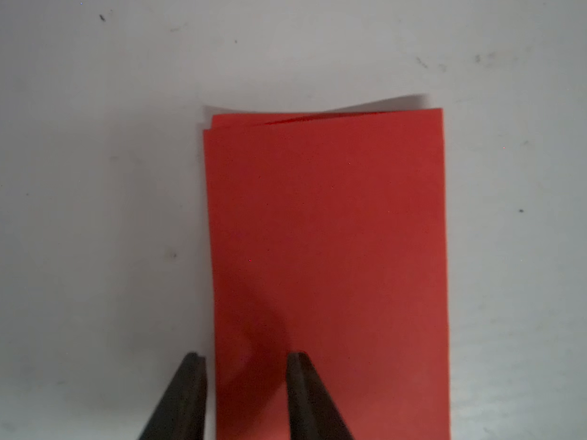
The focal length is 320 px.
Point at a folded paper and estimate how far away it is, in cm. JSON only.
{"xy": [328, 276], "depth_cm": 9.7}
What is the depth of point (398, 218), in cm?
9.7
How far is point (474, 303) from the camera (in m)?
0.101
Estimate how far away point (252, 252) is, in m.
0.097
